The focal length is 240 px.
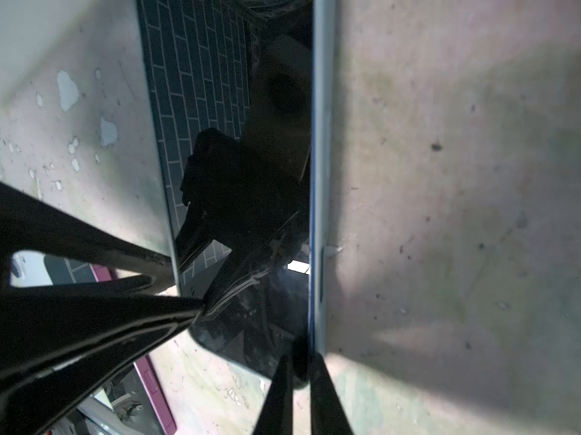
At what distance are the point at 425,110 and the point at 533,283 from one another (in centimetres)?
5.4

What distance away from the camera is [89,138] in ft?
0.459

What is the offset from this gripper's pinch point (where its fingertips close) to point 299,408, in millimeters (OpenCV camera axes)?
(3, 34, 25)

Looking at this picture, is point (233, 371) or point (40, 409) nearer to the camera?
point (40, 409)

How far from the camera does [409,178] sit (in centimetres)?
7.4

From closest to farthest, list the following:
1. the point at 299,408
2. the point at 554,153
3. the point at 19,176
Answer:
the point at 554,153
the point at 299,408
the point at 19,176

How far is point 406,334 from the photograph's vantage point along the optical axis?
0.280 feet

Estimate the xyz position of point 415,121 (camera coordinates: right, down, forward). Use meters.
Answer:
(0.036, -0.025, 0.070)

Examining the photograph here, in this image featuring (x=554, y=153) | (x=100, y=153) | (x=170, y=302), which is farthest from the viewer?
(x=100, y=153)

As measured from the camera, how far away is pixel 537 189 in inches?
2.41

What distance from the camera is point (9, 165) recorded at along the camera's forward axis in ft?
0.631

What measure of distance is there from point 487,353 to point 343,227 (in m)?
0.058

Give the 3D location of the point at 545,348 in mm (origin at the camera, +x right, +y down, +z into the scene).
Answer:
(74, 35, 68)

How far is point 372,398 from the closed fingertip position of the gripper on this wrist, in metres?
0.036

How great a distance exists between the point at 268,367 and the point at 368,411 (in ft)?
0.151

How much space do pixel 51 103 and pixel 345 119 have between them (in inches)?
6.79

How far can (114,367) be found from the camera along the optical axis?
0.269ft

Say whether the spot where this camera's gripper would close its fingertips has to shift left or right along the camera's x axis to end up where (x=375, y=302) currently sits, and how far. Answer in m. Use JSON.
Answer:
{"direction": "right", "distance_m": 0.029}

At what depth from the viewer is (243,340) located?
0.374 feet

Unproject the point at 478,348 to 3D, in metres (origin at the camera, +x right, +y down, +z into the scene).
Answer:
(0.060, 0.039, 0.075)

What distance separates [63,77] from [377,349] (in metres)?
0.199

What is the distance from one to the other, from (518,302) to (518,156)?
3.9 cm

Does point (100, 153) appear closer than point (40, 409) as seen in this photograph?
No

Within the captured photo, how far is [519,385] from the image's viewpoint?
73 mm

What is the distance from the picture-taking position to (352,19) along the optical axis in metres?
0.072

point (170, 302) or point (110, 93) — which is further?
point (110, 93)

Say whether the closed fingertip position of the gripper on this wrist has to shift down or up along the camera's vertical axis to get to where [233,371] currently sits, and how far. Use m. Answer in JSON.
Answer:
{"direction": "down", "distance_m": 0.025}
